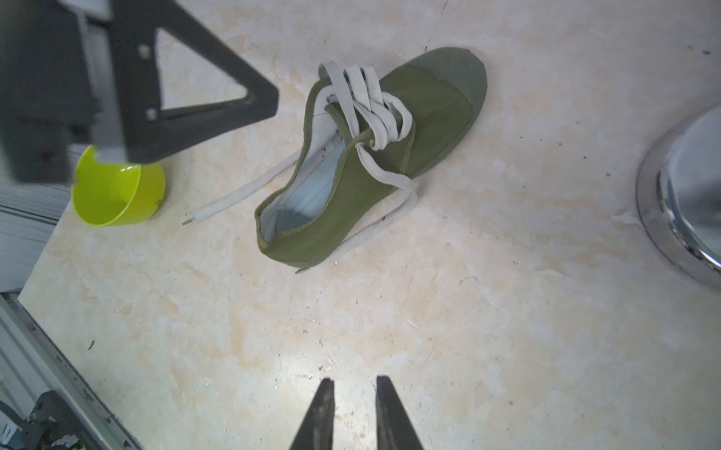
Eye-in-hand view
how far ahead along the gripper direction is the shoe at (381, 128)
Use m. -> about 0.141m
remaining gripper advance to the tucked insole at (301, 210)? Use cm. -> about 18.0cm
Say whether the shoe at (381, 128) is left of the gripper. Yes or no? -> no
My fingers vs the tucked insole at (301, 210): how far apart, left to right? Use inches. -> 2.3in left
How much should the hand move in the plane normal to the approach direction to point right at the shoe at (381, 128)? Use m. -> 0.017m right, 0.070m up
